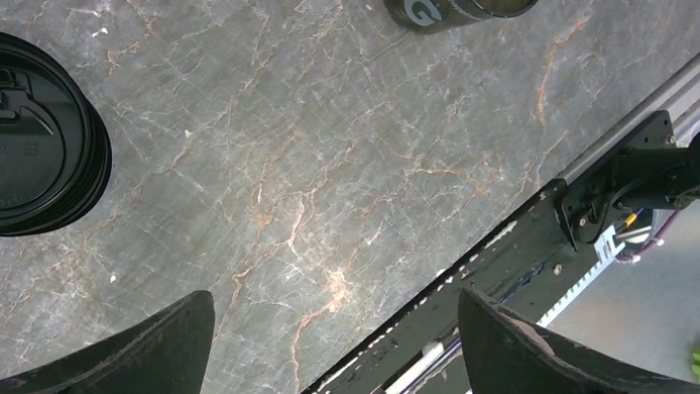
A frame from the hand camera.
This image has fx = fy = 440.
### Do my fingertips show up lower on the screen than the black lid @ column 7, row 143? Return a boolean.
true

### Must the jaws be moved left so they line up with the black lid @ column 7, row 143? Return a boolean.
true

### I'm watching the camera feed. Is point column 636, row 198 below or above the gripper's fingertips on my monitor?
above

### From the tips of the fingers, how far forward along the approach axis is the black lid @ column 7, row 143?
about 9.3 centimetres

